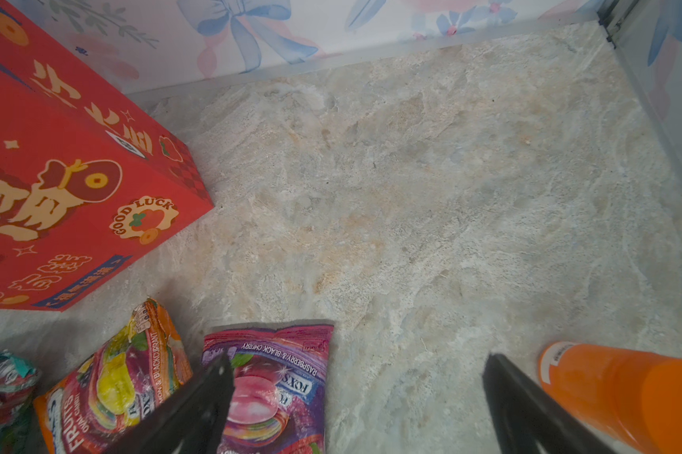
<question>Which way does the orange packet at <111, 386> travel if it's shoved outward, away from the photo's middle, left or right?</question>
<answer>Left</answer>
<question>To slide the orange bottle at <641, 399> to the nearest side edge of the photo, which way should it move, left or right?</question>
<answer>Right</answer>
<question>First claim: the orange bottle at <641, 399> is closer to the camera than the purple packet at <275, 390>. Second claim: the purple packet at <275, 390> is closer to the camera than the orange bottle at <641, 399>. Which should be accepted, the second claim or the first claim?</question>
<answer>The first claim</answer>
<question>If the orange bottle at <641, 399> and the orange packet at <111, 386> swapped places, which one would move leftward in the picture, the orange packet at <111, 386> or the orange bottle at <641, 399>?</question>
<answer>The orange bottle</answer>
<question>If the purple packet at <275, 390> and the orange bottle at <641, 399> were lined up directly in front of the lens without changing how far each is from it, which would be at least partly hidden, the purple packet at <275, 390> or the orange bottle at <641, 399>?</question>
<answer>The purple packet</answer>
